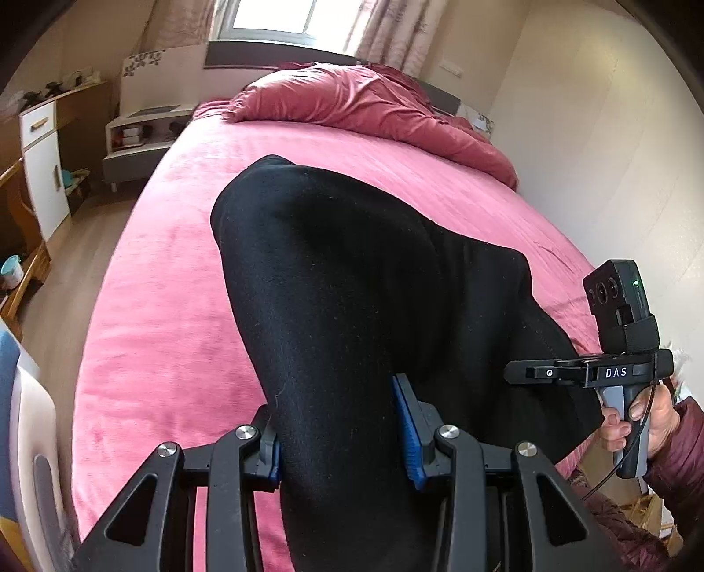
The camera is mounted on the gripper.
point (544, 299) z distance from camera = 44.7 cm.
viewer distance to point (555, 270) = 59.9 cm.
larger camera distance point (396, 389) or point (385, 460) = Point (396, 389).
point (356, 407) z-depth = 8.7 cm.
distance point (555, 270) to point (396, 389) = 77.3 cm.
point (274, 451) depth from viewpoint = 7.5 cm.
point (517, 141) distance from lens = 163.9 cm.
point (544, 299) distance from point (356, 407) = 54.1 cm.
